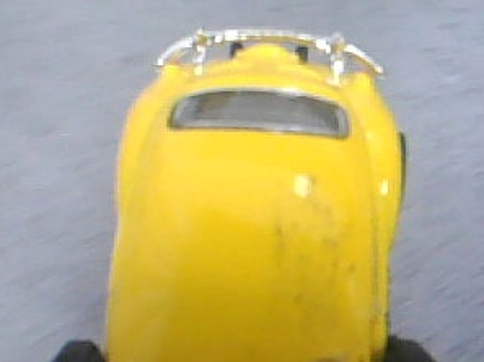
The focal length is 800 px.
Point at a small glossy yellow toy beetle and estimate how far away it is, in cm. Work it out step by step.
Pixel: (261, 155)
Edges: (106, 331), (385, 337)
Size in pixels = √((385 - 106)² + (337 - 331)²) = 279 px
Real size ≈ 3.9 cm
Distance from the camera = focal length · real size / size in pixels = 800 · 3.9 / 279 = 11.2 cm
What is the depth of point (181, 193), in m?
0.114
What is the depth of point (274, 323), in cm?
10.7
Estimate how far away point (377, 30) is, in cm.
27.7
